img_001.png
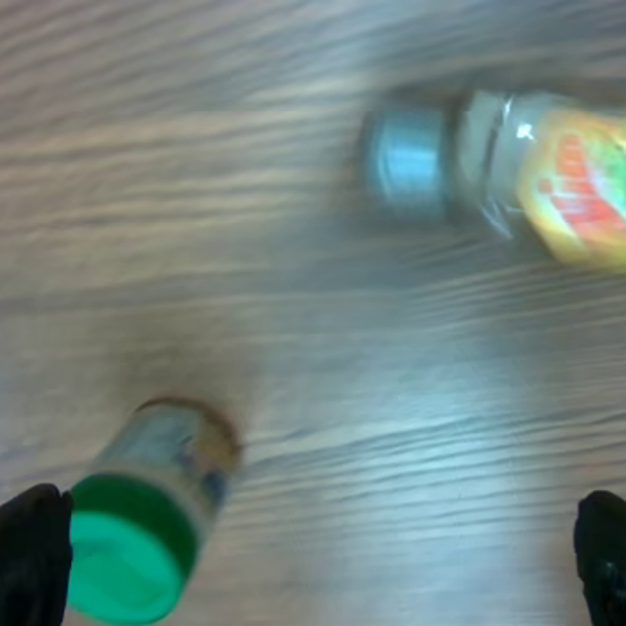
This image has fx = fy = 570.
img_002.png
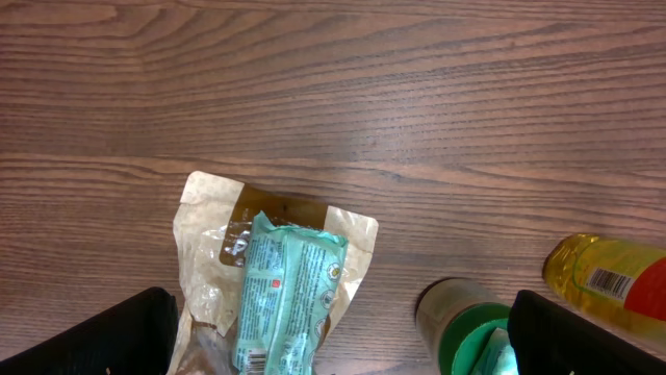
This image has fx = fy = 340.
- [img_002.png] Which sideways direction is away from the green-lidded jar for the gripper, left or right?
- left
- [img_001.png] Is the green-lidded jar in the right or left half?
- left
